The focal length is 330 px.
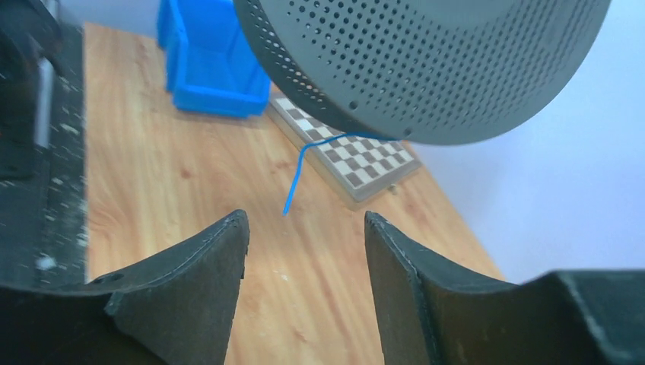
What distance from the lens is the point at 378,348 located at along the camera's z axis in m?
0.42

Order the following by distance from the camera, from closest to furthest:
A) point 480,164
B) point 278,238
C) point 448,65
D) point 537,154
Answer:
point 448,65 < point 278,238 < point 537,154 < point 480,164

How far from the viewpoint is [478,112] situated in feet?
0.52

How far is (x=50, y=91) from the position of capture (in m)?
0.45

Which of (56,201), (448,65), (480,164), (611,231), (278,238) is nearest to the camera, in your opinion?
(448,65)

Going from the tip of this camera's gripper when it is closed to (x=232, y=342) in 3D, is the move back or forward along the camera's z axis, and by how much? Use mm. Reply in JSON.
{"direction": "forward", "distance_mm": 194}

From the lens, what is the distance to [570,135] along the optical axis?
0.59m

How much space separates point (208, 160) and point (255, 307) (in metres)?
0.23

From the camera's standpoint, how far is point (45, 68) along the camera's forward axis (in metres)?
0.47

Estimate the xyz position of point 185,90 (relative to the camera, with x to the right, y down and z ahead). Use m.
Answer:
(-0.200, -0.136, 0.488)

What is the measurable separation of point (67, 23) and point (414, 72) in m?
0.66

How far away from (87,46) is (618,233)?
0.93m

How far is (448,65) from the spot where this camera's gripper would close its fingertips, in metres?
0.10

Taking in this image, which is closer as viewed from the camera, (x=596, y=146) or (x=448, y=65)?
(x=448, y=65)

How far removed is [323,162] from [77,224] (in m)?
0.37

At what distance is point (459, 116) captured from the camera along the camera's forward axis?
0.516 ft

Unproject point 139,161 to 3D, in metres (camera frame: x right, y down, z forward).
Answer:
(-0.240, -0.026, 0.433)

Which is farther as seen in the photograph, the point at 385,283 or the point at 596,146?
the point at 596,146

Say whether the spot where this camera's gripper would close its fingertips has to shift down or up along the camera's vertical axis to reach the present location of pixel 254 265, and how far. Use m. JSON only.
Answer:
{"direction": "down", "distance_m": 0.089}

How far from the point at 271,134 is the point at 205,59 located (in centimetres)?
21.9

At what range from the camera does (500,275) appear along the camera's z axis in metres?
0.67

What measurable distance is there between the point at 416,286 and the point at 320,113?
0.328ft

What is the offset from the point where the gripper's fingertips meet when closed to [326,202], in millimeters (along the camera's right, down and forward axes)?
(19, 19, 410)

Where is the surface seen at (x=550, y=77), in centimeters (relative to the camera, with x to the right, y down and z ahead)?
(12.0, -5.3, 16.8)

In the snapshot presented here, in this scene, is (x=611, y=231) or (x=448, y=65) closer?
(x=448, y=65)

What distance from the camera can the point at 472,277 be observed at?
0.242 feet

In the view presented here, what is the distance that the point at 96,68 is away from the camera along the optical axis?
1.653ft
